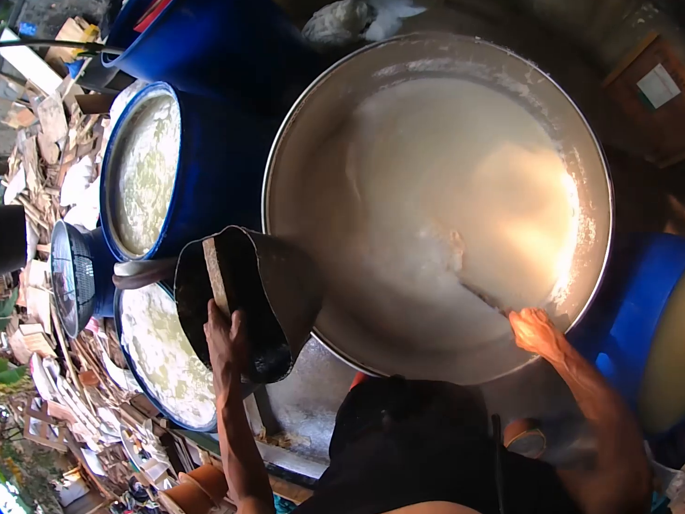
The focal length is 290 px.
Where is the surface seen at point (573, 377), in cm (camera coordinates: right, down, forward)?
(38.5, 20.5, 32.6)

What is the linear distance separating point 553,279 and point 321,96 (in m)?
0.751

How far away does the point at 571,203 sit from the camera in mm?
566

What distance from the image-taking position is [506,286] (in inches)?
25.76

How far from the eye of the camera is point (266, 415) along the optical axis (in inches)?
63.83

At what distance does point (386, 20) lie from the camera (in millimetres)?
1056

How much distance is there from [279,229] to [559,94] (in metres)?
0.741

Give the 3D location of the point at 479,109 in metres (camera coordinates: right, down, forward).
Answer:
(0.370, -0.408, 0.638)

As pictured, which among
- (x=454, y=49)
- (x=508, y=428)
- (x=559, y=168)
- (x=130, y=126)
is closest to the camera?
(x=454, y=49)

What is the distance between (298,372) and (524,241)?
4.786 feet

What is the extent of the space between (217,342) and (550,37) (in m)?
1.487

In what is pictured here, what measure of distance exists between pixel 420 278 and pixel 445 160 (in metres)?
0.323

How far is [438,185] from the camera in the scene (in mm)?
704

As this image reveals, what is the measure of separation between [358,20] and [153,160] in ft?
3.885

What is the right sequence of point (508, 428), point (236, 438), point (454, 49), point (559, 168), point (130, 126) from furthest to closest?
point (508, 428) > point (130, 126) > point (559, 168) > point (454, 49) > point (236, 438)

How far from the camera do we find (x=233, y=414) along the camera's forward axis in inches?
15.31

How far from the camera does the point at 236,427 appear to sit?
1.252 ft

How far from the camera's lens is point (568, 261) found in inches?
22.92

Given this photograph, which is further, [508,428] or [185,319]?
[508,428]

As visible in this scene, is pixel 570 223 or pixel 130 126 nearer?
pixel 570 223

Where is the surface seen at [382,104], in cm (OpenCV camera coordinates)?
(10.7, -43.1, 71.6)

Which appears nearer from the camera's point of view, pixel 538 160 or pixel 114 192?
pixel 538 160

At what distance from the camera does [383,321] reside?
0.706 m
